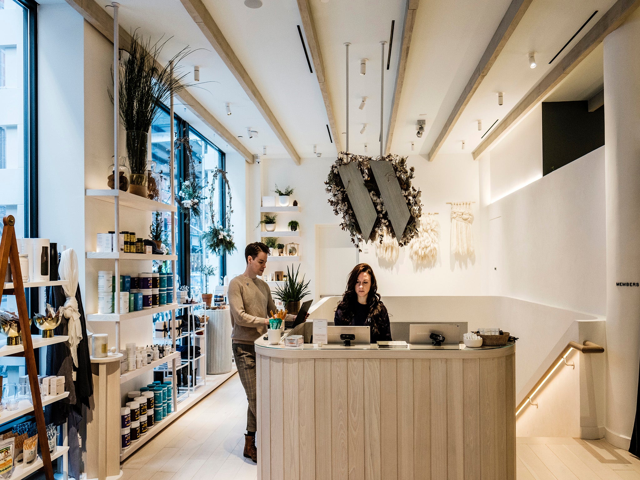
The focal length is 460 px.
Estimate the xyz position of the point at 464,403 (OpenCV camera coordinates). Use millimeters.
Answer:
(860, 978, 2752)

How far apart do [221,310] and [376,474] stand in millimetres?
3925

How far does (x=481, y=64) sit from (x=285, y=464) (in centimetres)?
398

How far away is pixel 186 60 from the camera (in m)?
4.44

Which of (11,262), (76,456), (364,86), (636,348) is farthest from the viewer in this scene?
(364,86)

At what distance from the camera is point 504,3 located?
3.56m

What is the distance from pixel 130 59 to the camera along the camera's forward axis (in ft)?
12.4

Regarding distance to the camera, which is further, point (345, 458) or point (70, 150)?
point (70, 150)

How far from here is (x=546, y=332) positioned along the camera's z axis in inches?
213

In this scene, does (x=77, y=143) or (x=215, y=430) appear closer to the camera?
(x=77, y=143)

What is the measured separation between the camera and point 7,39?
3.27m

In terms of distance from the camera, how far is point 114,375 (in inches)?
131

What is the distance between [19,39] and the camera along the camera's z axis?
3.38m

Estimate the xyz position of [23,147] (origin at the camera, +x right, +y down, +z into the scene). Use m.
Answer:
(-2.20, -0.69, 3.42)

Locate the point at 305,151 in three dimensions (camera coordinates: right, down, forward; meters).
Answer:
(-0.26, -1.59, 8.33)

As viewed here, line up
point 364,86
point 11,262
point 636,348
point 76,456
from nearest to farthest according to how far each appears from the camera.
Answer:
point 11,262
point 76,456
point 636,348
point 364,86

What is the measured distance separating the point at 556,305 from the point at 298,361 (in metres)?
3.78

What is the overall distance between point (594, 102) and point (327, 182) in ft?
12.7

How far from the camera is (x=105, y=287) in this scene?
3525 millimetres

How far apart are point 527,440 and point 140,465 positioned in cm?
328

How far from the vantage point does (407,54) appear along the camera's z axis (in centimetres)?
422

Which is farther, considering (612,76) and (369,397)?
(612,76)

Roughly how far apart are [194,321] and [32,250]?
9.79 feet
